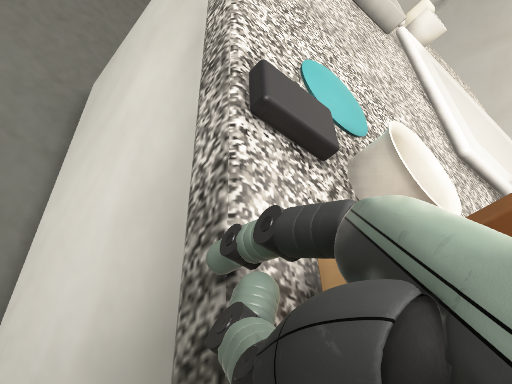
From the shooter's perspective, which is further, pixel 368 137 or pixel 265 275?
pixel 368 137

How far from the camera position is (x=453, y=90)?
1.070 metres

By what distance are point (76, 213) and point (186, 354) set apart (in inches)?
26.88

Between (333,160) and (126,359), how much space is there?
267 millimetres

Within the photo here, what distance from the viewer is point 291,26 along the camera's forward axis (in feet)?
1.805

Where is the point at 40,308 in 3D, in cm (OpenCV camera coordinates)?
(-36.4, 19.7, 73.4)

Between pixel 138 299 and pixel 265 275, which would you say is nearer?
pixel 265 275

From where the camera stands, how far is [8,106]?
132.7 centimetres

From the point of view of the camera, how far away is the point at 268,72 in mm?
362

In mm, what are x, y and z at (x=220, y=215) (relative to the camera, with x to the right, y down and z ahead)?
(-22, 15, 273)

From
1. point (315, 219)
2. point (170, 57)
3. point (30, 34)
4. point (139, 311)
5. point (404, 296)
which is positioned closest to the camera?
point (404, 296)

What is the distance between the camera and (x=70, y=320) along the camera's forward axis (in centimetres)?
58.0

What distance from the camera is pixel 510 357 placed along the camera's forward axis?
6.7 centimetres

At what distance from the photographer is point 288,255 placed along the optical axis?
190mm

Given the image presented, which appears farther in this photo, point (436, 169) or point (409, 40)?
point (409, 40)

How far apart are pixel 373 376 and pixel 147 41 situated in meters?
1.105

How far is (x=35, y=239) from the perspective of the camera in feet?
3.530

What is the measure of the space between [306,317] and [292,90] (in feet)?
0.973

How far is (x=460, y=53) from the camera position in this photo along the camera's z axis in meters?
2.705

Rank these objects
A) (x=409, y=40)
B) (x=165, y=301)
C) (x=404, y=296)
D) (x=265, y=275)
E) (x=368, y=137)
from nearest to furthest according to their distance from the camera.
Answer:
(x=404, y=296) < (x=265, y=275) < (x=165, y=301) < (x=368, y=137) < (x=409, y=40)

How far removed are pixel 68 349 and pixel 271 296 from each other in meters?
0.452

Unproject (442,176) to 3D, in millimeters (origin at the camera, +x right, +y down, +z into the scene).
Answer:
(192, -16, 447)

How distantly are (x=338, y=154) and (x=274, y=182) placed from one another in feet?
0.436
